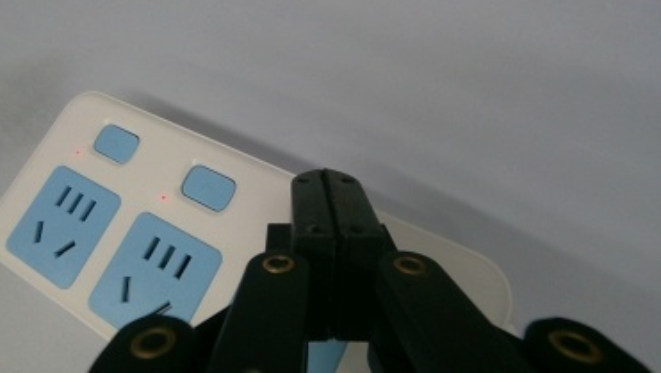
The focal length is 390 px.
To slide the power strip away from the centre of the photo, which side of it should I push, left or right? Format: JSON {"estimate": "right"}
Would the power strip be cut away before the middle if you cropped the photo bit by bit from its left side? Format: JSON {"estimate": "yes"}
